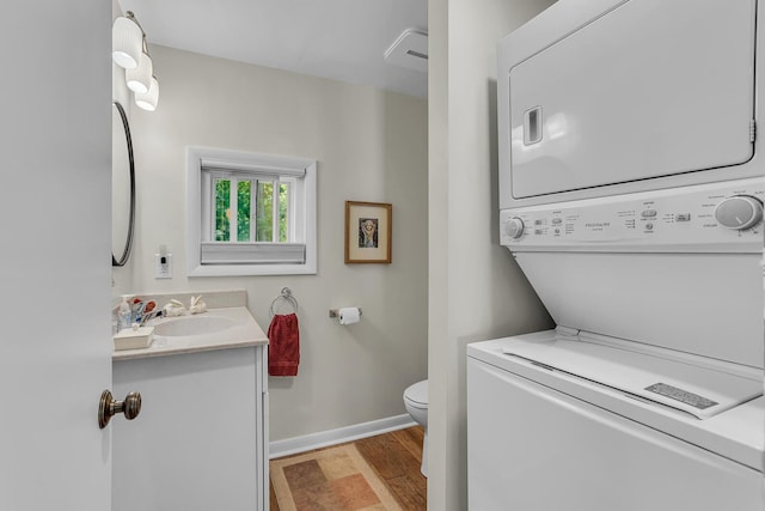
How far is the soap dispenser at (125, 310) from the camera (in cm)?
157.3
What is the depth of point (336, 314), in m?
2.428
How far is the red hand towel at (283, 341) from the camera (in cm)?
220.3
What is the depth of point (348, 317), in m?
2.393
